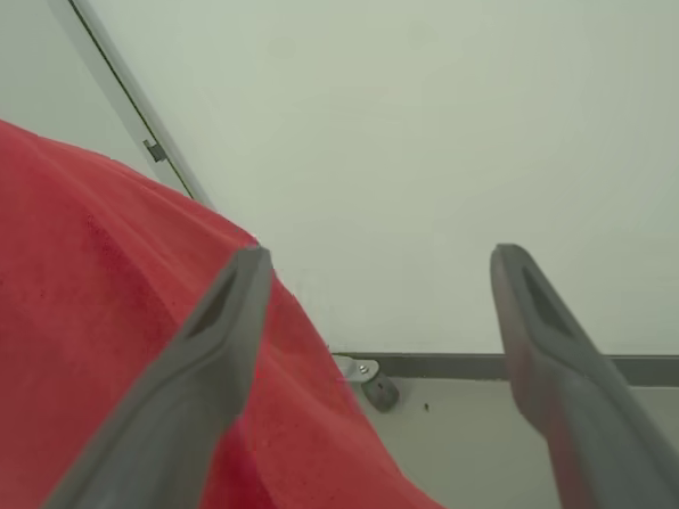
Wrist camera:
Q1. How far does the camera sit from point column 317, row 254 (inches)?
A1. 34.4 inches

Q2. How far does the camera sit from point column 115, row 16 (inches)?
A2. 31.9 inches

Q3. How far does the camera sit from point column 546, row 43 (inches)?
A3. 19.9 inches

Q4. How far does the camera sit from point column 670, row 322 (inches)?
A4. 23.7 inches

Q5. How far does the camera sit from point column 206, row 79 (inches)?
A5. 30.9 inches

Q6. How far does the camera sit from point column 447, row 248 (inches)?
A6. 28.5 inches

